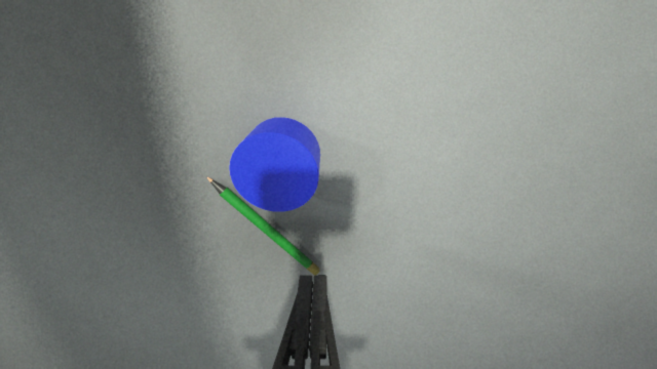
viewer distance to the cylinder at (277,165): 139 mm
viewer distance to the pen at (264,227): 197 mm
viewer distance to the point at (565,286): 243 mm
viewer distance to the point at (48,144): 170 mm
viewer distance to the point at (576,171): 180 mm
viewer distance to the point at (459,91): 153 mm
